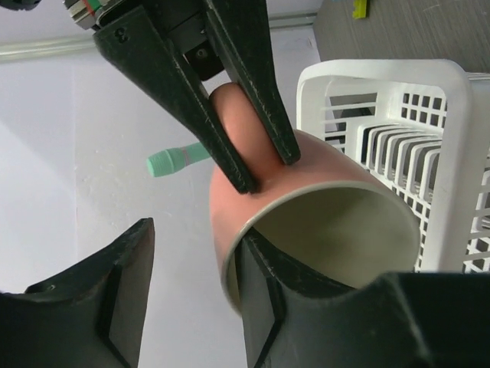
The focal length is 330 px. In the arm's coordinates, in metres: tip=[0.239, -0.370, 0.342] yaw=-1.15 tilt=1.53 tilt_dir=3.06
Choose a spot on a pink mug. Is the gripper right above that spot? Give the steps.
Pink mug: at (323, 210)
Going straight down, the gripper lands at: (379, 210)
Error right in the picture ≈ 0.008 m (as if seen from straight overhead; perspective puts the point's pixel left of the landing spot)
Error up in the picture ≈ -0.020 m
Picture right, in the arm's axes = (cos(yaw), sin(yaw)) = (cos(-1.15), sin(-1.15)) = (0.408, -0.913)
Picture up, in the arm's axes = (-sin(yaw), cos(yaw)) = (0.913, 0.408)
Move = error right × picture right + error up × picture up = 0.008 × (0.408, -0.913) + (-0.020) × (0.913, 0.408) = (-0.015, -0.015) m
Target = tip + move = (0.239, -0.370) + (-0.015, -0.015) = (0.224, -0.385) m
Distance to move = √((-0.015)² + (-0.015)²) = 0.021 m
Lined up (within 0.02 m)? 0.021 ≥ 0.02, so no
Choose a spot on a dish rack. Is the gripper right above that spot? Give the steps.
Dish rack: at (422, 119)
Going straight down, the gripper lands at: (379, 210)
Error right in the picture ≈ 0.030 m
Error up in the picture ≈ -0.298 m (as if seen from straight overhead; perspective puts the point's pixel above the landing spot)
Picture right, in the arm's axes = (cos(yaw), sin(yaw)) = (cos(-1.15), sin(-1.15)) = (0.408, -0.913)
Picture up, in the arm's axes = (-sin(yaw), cos(yaw)) = (0.913, 0.408)
Move = error right × picture right + error up × picture up = 0.030 × (0.408, -0.913) + (-0.298) × (0.913, 0.408) = (-0.260, -0.149) m
Target = tip + move = (0.239, -0.370) + (-0.260, -0.149) = (-0.021, -0.519) m
Distance to move = √((-0.260)² + (-0.149)²) = 0.300 m
Lined up (within 0.02 m)? 0.300 ≥ 0.02, so no
